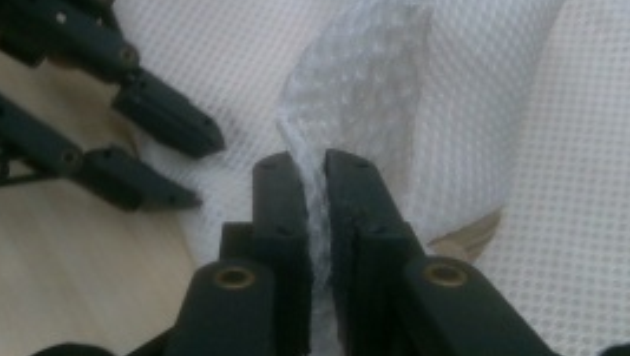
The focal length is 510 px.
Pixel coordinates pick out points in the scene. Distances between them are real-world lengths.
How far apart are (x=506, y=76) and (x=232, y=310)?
0.469 feet

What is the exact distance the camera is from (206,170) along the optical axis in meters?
0.20

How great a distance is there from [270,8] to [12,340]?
169 mm

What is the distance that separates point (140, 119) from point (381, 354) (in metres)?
0.14

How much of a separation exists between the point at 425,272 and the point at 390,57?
0.199 ft

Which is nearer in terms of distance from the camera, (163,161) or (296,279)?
(296,279)

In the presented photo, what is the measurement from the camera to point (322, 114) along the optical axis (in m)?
0.12

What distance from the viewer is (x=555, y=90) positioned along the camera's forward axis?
206 mm

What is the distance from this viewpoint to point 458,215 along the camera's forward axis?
6.72 inches

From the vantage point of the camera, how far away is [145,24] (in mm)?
210

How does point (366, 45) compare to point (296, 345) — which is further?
point (366, 45)

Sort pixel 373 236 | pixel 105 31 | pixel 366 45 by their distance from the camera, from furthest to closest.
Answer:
1. pixel 105 31
2. pixel 366 45
3. pixel 373 236

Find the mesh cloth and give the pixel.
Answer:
[496,90]

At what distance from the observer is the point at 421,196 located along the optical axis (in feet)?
0.54

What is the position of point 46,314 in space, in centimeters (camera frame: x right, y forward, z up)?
(-10.0, 18.4, -5.1)

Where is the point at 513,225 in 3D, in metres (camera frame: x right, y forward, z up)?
(0.069, 0.189, -0.016)

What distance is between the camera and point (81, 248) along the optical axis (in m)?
0.19

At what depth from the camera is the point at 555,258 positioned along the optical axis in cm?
18.4
